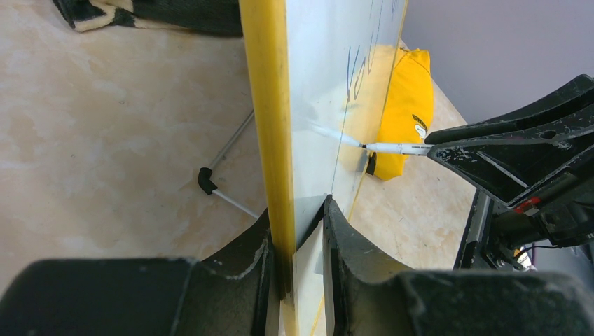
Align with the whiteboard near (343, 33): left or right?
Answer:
Right.
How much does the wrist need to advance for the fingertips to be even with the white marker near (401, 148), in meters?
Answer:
~0.099 meters.
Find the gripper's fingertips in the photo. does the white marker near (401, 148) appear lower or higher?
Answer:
Higher.
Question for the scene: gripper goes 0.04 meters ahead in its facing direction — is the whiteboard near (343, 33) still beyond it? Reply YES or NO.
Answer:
NO.
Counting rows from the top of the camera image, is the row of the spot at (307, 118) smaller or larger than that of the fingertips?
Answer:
Smaller.
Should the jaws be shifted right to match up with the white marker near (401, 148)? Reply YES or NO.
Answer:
YES.
